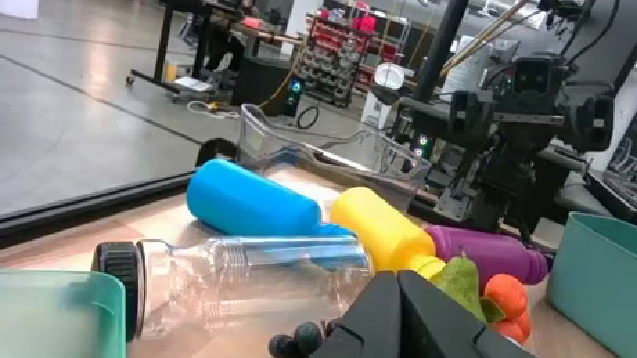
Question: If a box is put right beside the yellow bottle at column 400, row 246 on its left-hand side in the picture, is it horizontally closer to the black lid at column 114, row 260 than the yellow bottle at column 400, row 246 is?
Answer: Yes

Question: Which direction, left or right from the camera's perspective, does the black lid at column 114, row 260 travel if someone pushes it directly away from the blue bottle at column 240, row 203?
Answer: Left

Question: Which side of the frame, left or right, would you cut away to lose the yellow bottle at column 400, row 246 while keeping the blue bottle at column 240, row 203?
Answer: Right

